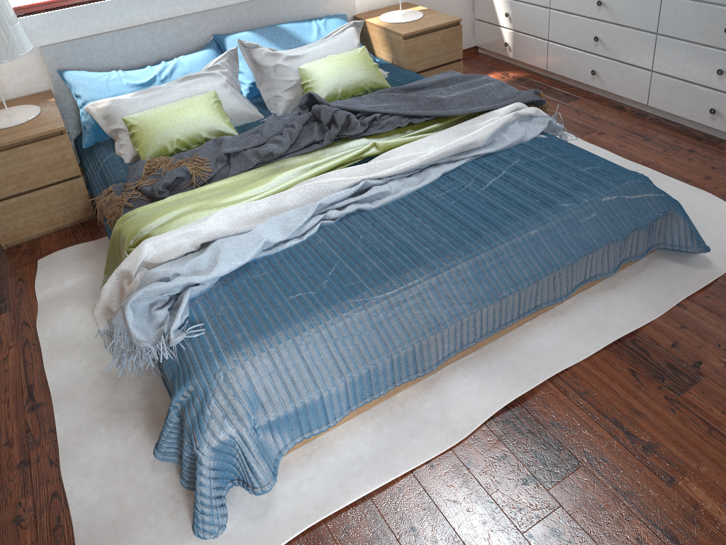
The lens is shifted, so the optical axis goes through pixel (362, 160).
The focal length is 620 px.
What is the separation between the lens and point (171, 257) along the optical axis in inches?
83.1

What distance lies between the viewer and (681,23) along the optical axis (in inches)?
125

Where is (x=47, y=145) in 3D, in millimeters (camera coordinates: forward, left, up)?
(2831, 1442, 65)

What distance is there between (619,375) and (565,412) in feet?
0.78

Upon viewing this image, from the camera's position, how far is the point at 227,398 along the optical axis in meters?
1.69

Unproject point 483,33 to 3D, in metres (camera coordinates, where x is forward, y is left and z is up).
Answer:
(4.57, -0.89, 0.93)

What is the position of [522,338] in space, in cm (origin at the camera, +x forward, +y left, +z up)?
(210, -54, -61)

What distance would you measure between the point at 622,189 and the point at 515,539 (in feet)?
4.32

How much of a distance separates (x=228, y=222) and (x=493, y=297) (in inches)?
38.2

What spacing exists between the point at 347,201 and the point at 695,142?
1999mm

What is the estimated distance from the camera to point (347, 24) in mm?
3678

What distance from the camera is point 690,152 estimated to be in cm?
311

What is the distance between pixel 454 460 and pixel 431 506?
0.15 meters

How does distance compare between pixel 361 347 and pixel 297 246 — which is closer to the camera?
pixel 361 347

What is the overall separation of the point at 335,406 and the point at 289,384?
0.16 metres

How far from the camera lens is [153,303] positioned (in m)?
1.94

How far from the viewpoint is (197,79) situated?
126 inches

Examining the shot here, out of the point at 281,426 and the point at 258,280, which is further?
the point at 258,280

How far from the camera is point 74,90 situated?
319 centimetres

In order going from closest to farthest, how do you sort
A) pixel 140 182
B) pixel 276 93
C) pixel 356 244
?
pixel 356 244 < pixel 140 182 < pixel 276 93

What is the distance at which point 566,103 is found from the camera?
12.4ft

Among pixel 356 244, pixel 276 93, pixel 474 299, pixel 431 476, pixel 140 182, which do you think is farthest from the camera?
pixel 276 93

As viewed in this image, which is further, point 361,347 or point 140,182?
point 140,182
